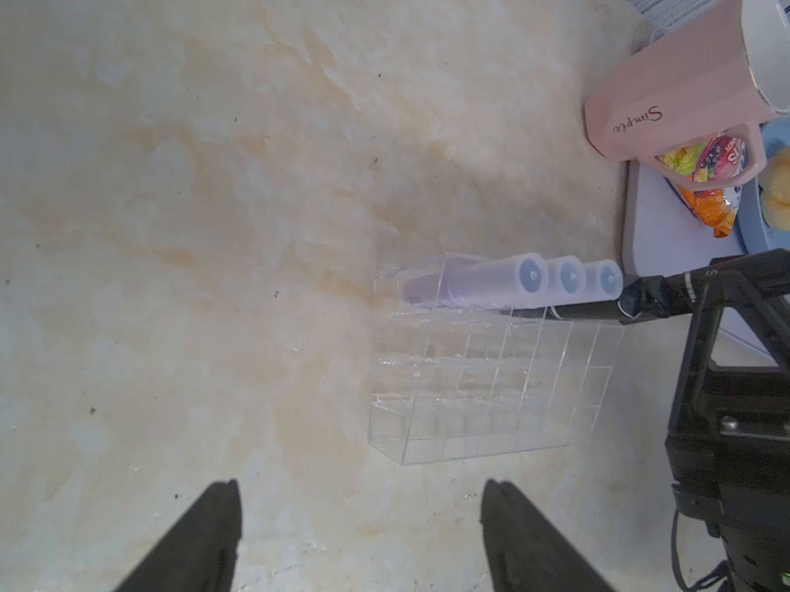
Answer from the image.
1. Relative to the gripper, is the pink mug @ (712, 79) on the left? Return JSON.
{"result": false}
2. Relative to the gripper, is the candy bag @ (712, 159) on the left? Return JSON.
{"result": false}
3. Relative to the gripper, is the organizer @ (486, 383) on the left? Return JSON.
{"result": false}
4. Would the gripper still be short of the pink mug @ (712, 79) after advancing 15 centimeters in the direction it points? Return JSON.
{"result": true}
